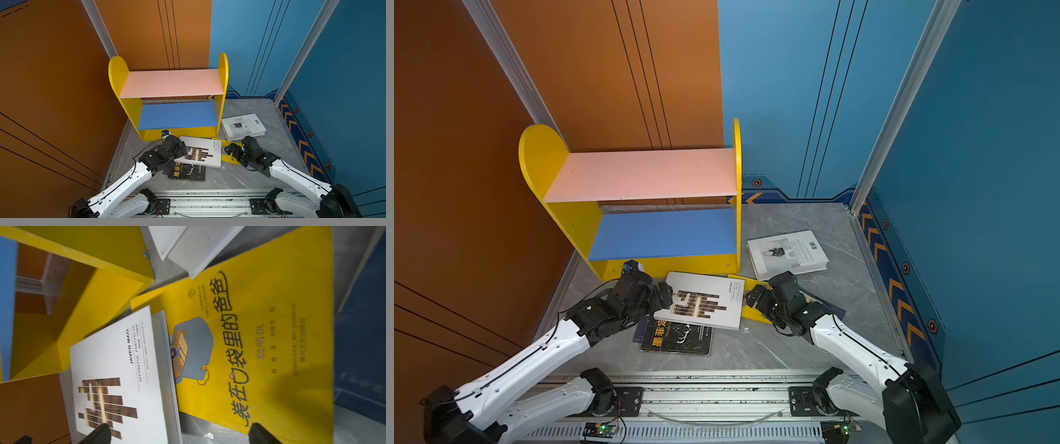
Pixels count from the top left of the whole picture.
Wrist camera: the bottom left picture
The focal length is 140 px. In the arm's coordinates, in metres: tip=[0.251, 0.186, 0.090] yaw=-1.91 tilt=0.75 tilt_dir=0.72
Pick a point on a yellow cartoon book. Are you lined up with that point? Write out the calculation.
Yellow cartoon book: pixel (255, 348)
Where the gripper would land, going straight down: (217, 396)
Error right in the picture ~ 0.032 m
Error up in the picture ~ 0.047 m
Picture right, in the arm's axes = (cos(yaw), sin(yaw)) = (cos(-1.91), sin(-1.91)) = (-0.333, -0.943)
Picture up, in the arm's axes = (-sin(yaw), cos(yaw)) = (0.943, -0.333)
Move = error right * picture right + error up * picture up = 0.032 * (-0.333, -0.943) + 0.047 * (0.943, -0.333) = (0.034, -0.046) m
New position = tip + move = (0.251, 0.186) + (0.034, -0.046) = (0.285, 0.140) m
Length of the move = sqrt(0.034**2 + (-0.046)**2) = 0.057 m
Lined up (within 0.02 m)? 0.057 >= 0.02, so no
